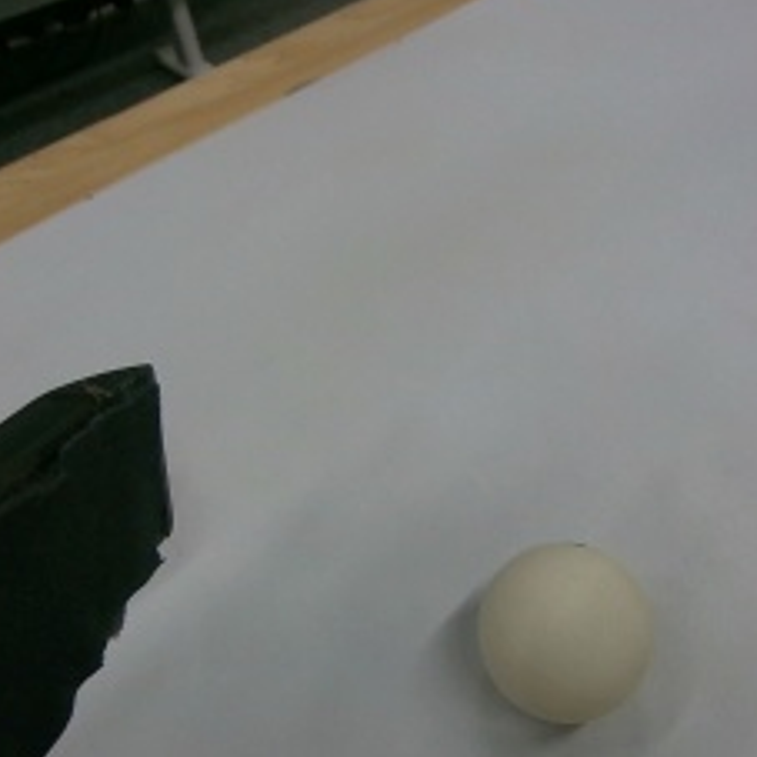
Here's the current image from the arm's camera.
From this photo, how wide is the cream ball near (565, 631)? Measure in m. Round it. roughly 0.04 m
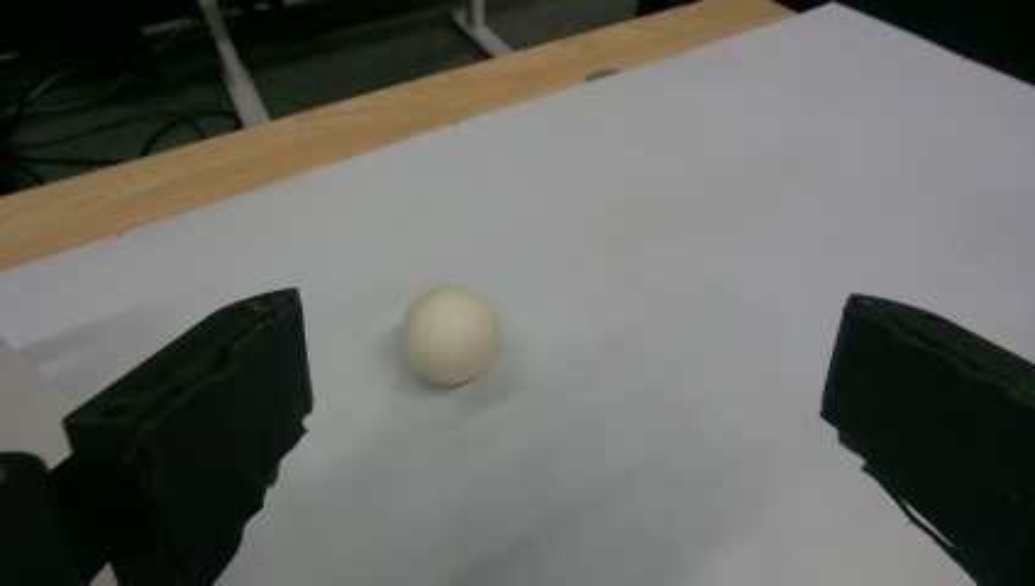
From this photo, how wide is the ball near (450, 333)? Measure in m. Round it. roughly 0.04 m
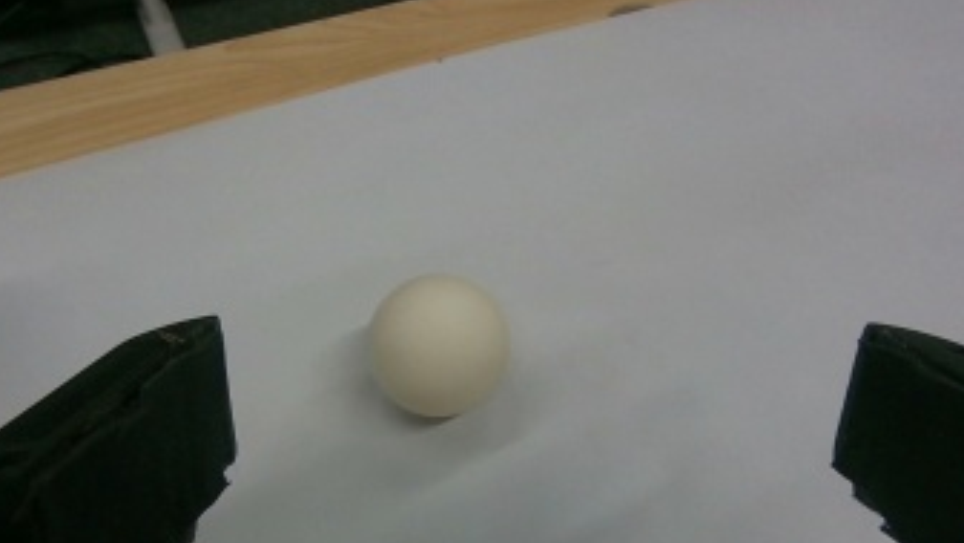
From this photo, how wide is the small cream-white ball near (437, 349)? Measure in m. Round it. roughly 0.04 m
